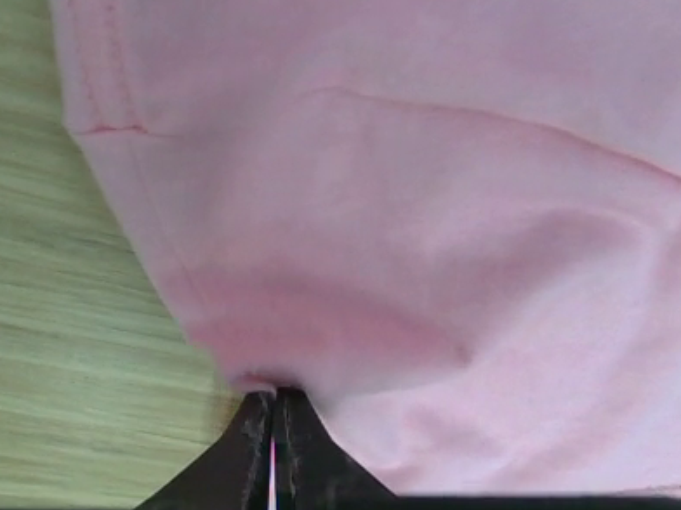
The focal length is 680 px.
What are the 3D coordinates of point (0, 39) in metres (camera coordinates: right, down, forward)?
(-0.056, -0.036, 0.111)

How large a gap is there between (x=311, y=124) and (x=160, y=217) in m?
0.034

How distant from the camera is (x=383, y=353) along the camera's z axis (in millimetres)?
156

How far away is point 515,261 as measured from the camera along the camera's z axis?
0.495 ft

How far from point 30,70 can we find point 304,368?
81 mm

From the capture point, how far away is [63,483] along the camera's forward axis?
6.80 inches

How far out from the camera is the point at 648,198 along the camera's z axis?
0.150m

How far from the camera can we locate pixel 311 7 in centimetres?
11.7

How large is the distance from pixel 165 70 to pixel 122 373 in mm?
73

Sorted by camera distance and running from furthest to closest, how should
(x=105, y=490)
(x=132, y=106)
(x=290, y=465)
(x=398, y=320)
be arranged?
(x=105, y=490) > (x=398, y=320) > (x=132, y=106) > (x=290, y=465)

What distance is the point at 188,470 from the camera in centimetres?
9.4

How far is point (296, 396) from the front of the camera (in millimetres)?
141

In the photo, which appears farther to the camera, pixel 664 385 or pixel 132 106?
pixel 664 385

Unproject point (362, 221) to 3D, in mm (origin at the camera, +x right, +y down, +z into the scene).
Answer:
(4, -7, 141)

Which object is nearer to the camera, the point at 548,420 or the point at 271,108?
the point at 271,108

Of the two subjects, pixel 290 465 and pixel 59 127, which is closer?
pixel 290 465

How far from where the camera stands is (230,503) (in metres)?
0.082

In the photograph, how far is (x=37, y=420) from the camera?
0.522 feet

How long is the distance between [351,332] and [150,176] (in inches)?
2.20

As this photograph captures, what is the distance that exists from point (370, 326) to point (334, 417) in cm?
2.5

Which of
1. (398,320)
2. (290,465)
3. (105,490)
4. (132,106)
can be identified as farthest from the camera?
(105,490)

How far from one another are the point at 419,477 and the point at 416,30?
114 millimetres

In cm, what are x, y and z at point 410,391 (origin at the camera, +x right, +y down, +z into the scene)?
(1.7, 3.3, 16.3)
